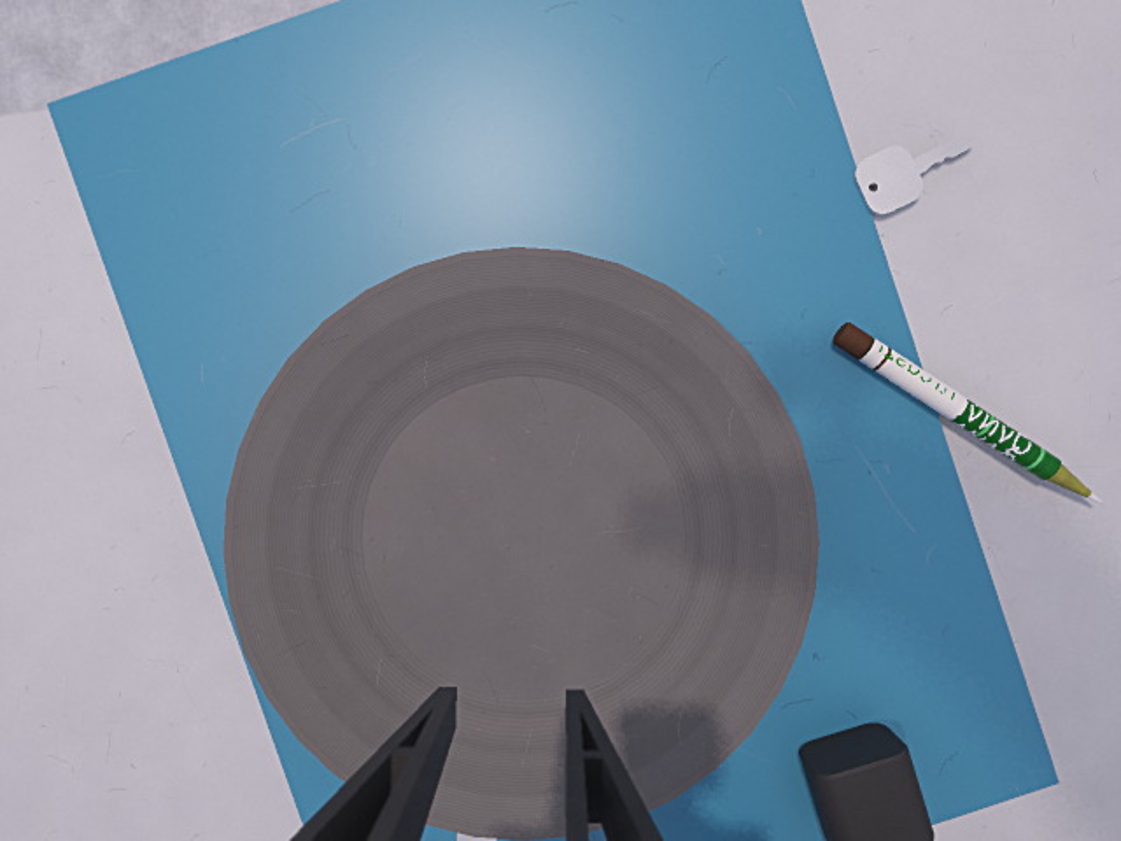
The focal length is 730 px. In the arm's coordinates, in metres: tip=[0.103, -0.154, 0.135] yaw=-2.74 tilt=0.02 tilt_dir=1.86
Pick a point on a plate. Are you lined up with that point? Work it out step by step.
Plate: pixel (522, 531)
Spot straight below the gripper: (543, 524)
Error right in the picture ≈ -0.009 m
Error up in the picture ≈ -0.003 m
Picture right, in the arm's axes = (cos(yaw), sin(yaw)) = (cos(-2.74), sin(-2.74)) = (-0.920, -0.391)
Picture up, in the arm's axes = (-sin(yaw), cos(yaw)) = (0.391, -0.920)
Move = error right × picture right + error up × picture up = -0.009 × (-0.920, -0.391) + (-0.003) × (0.391, -0.920) = (0.007, 0.006) m
New position = tip + move = (0.103, -0.154) + (0.007, 0.006) = (0.110, -0.148) m
Distance to move = √(0.007² + 0.006²) = 0.009 m
Lined up (within 0.02 m)? 0.009 < 0.02, so yes
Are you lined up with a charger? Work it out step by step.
Charger: pixel (866, 785)
Spot straight below the gripper: (543, 524)
Error right in the picture ≈ 0.135 m
Error up in the picture ≈ -0.101 m
Picture right, in the arm's axes = (cos(yaw), sin(yaw)) = (cos(-2.74), sin(-2.74)) = (-0.920, -0.391)
Picture up, in the arm's axes = (-sin(yaw), cos(yaw)) = (0.391, -0.920)
Move = error right × picture right + error up × picture up = 0.135 × (-0.920, -0.391) + (-0.101) × (0.391, -0.920) = (-0.164, 0.040) m
New position = tip + move = (0.103, -0.154) + (-0.164, 0.040) = (-0.061, -0.114) m
Distance to move = √((-0.164)² + 0.040²) = 0.169 m
Lined up (within 0.02 m)? 0.169 ≥ 0.02, so no
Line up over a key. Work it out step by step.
Key: pixel (899, 174)
Spot straight below the gripper: (543, 524)
Error right in the picture ≈ 0.156 m
Error up in the picture ≈ 0.158 m
Picture right, in the arm's axes = (cos(yaw), sin(yaw)) = (cos(-2.74), sin(-2.74)) = (-0.920, -0.391)
Picture up, in the arm's axes = (-sin(yaw), cos(yaw)) = (0.391, -0.920)
Move = error right × picture right + error up × picture up = 0.156 × (-0.920, -0.391) + 0.158 × (0.391, -0.920) = (-0.082, -0.206) m
New position = tip + move = (0.103, -0.154) + (-0.082, -0.206) = (0.021, -0.360) m
Distance to move = √((-0.082)² + (-0.206)²) = 0.222 m
Lined up already (within 0.02 m)? 0.222 ≥ 0.02, so no
